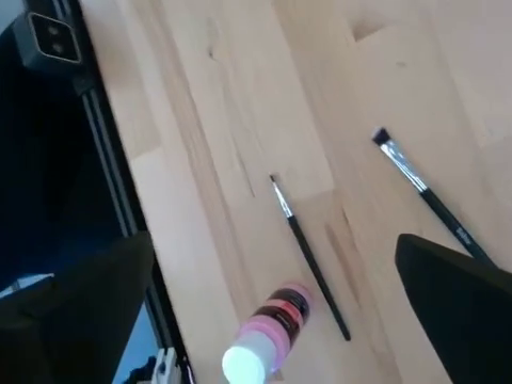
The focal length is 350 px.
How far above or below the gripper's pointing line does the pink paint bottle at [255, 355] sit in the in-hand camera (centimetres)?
Down 9.8 cm

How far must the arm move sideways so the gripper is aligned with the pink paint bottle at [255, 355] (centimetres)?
Left 0.5 cm

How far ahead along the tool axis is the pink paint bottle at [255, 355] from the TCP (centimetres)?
5.1 cm

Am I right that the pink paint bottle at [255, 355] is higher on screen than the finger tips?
No

